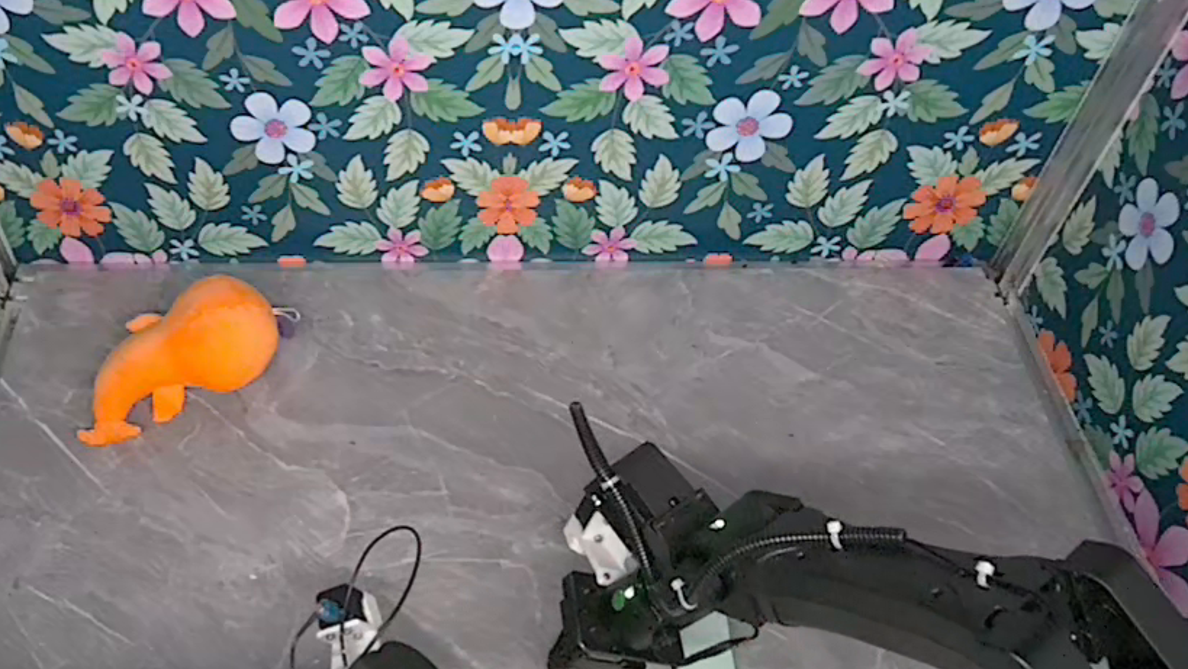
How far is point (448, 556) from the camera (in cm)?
99.9
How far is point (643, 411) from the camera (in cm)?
110.1
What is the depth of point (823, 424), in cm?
110.0
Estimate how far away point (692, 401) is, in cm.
111.9
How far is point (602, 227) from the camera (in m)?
1.222
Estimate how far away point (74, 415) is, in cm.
109.9
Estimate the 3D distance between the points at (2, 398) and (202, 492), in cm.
25.7
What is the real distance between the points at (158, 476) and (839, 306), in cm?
76.3
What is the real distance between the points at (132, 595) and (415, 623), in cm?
26.4
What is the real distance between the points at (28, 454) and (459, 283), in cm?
49.5
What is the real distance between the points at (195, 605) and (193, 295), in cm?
31.9
